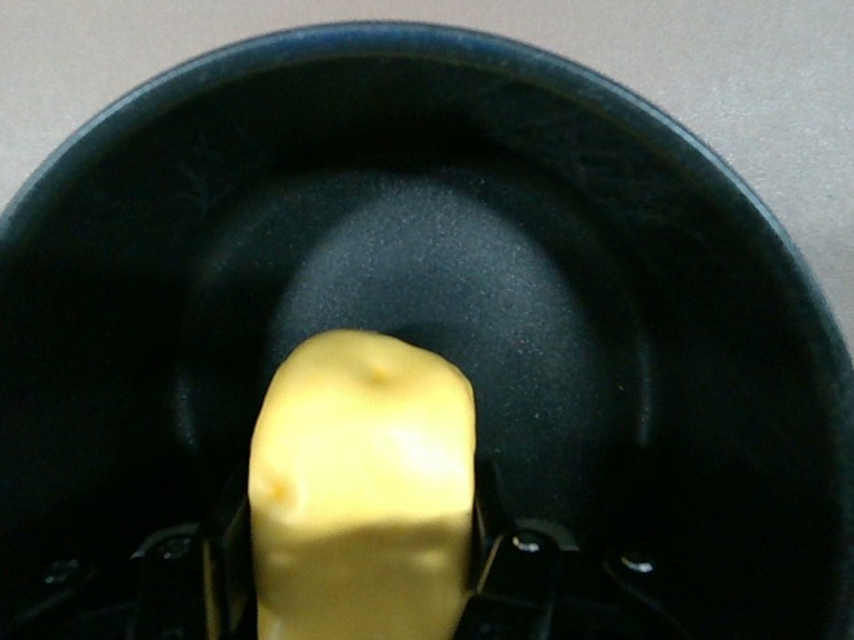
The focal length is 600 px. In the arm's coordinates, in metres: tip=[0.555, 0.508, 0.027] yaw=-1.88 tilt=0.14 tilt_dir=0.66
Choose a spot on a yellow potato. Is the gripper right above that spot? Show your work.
Yellow potato: pixel (360, 493)
Spot straight below the gripper: (367, 489)
Error right in the image ≈ 0.006 m
Error up in the image ≈ 0.014 m
Image right, in the arm's axes = (cos(yaw), sin(yaw)) = (cos(-1.88), sin(-1.88)) = (-0.304, -0.953)
Image up, in the arm's axes = (-sin(yaw), cos(yaw)) = (0.953, -0.304)
Move = error right · image right + error up · image up = 0.006 · (-0.304, -0.953) + 0.014 · (0.953, -0.304) = (0.012, -0.010) m
Target = tip + move = (0.555, 0.508) + (0.012, -0.010) = (0.567, 0.498) m
Length of the move = √(0.012² + (-0.010)²) = 0.016 m
Lined up (within 0.02 m)? 0.016 < 0.02, so yes
